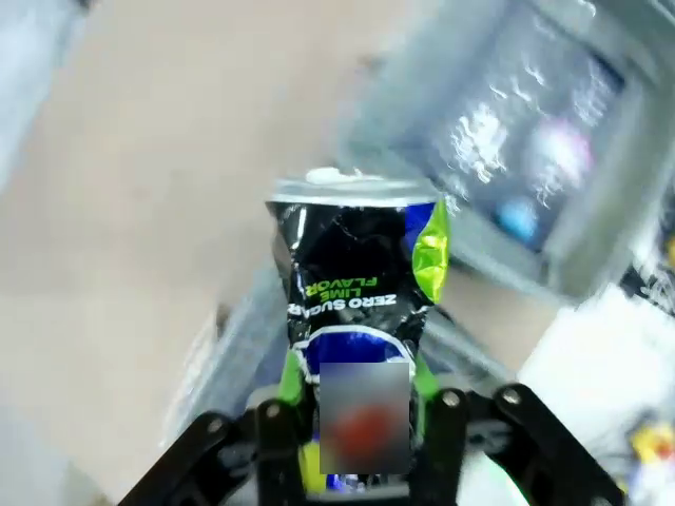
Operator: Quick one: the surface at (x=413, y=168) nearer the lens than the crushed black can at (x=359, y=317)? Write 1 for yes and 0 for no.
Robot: 0
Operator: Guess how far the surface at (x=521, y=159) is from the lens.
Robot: About 30.9 cm.
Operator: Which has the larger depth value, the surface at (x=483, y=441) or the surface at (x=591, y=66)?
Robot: The surface at (x=591, y=66).
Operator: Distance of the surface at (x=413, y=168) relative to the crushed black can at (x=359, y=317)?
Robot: About 22.6 cm.
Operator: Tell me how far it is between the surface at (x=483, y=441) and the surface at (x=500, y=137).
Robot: About 28.2 cm.
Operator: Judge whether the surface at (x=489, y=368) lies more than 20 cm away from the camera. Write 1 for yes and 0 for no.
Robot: 1
